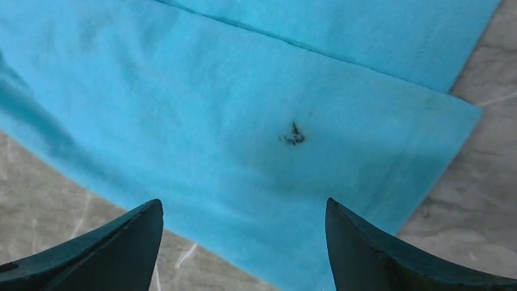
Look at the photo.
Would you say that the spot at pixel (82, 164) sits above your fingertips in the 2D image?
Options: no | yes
yes
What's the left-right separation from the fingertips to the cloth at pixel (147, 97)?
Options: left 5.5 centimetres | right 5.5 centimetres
left 5.5 centimetres
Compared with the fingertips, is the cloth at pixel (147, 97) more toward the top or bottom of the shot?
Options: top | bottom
top
